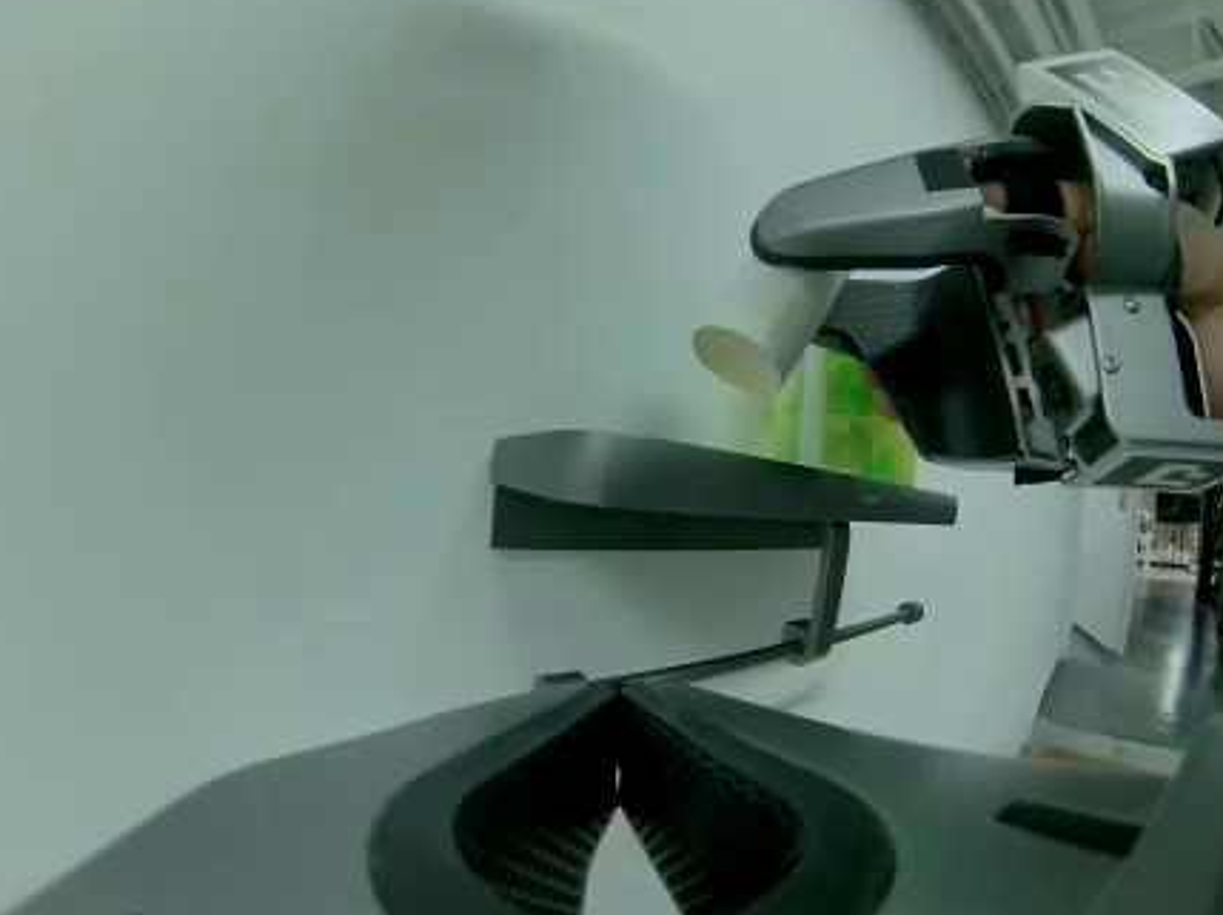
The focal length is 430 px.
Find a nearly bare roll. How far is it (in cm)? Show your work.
Location: (776, 306)
Edge pixels: (728, 285), (806, 343)
Apparent size = sqrt((806 - 728)^2 + (343 - 285)^2) = 97 px
Physical size ≈ 3.6 cm
Depth = focal length * physical size / apparent size = 430 * 3.6 / 97 = 16.0 cm
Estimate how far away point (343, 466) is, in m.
0.16
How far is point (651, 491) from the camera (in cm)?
11.7
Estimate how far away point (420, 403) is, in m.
0.17
